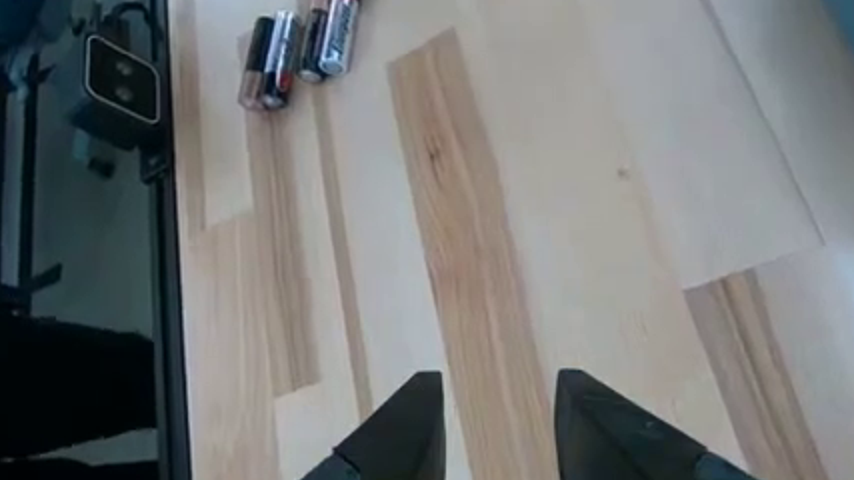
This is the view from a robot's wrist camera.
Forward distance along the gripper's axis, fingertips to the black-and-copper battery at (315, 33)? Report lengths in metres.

About 0.252 m.

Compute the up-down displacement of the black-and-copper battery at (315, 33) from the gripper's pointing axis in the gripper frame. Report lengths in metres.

0.063 m up.

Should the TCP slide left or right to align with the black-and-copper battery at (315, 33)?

Left.

